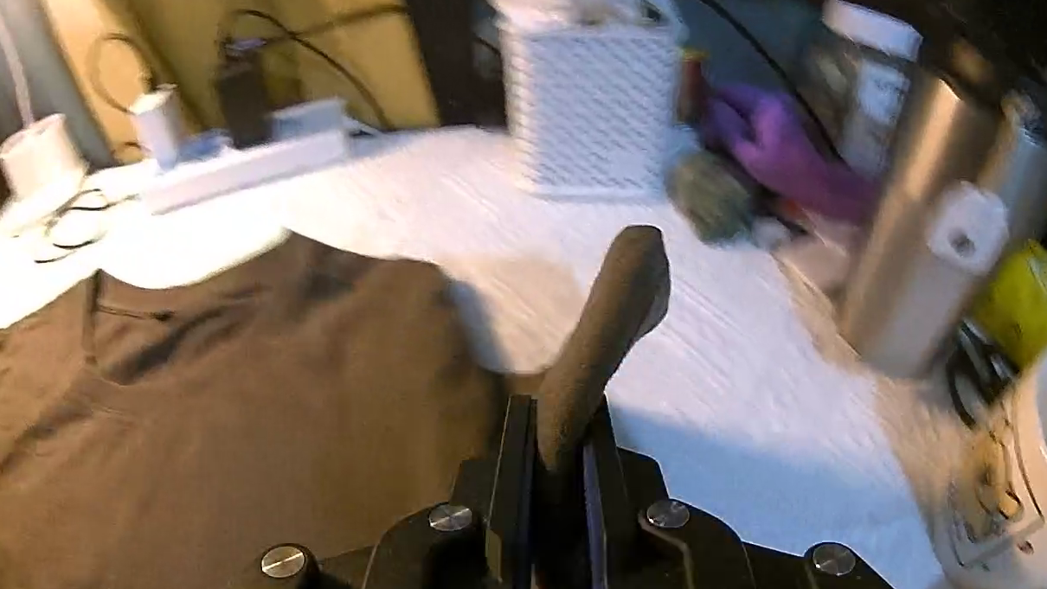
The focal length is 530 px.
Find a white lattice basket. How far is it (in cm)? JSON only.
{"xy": [594, 101], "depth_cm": 29.4}
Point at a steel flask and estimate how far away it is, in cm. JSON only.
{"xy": [908, 251], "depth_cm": 18.2}
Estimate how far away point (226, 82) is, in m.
0.315
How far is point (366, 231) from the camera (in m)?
0.320
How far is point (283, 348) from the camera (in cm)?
24.7
